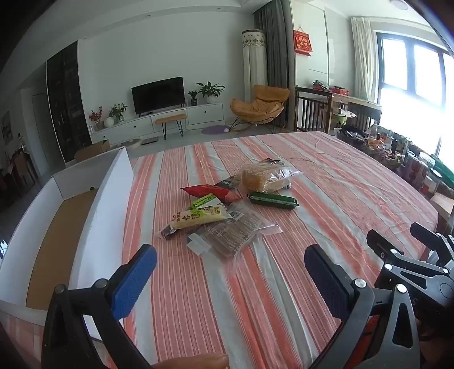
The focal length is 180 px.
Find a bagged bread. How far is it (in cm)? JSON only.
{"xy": [265, 175], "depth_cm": 32.0}
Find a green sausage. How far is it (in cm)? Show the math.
Location: (273, 199)
Edges: (248, 195), (299, 205)
Size in the image = √((299 - 248)² + (205 - 195)²) = 52 px
Physical size ≈ 10.7 cm
Distance = focal length · physical size / size in the image = 180 · 10.7 / 52 = 37.0 cm
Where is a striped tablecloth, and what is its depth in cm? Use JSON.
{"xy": [326, 192], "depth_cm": 37.3}
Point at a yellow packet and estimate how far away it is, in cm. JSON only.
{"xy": [200, 219], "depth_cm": 28.2}
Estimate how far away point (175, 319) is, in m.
0.177
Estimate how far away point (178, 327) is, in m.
0.168
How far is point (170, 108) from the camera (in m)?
2.537
